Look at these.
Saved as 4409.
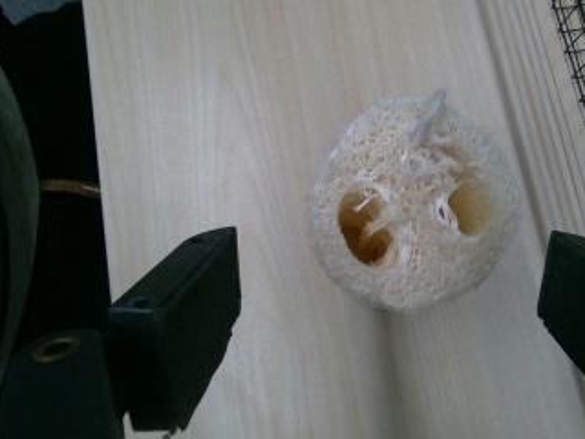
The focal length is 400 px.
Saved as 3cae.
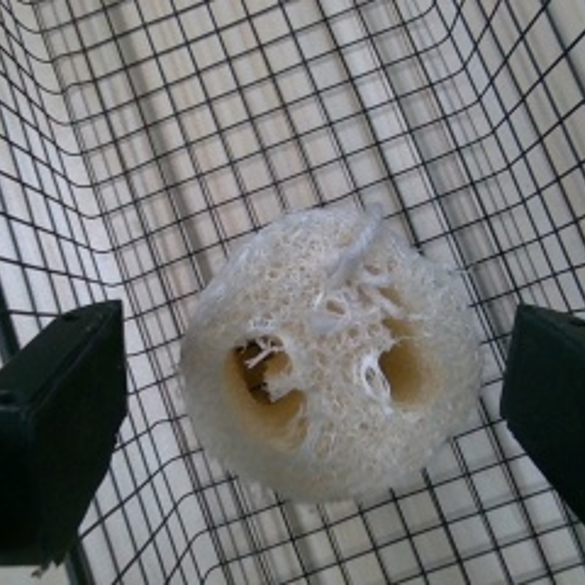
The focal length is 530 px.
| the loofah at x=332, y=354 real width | 6 centimeters |
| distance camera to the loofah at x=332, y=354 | 11 centimeters |
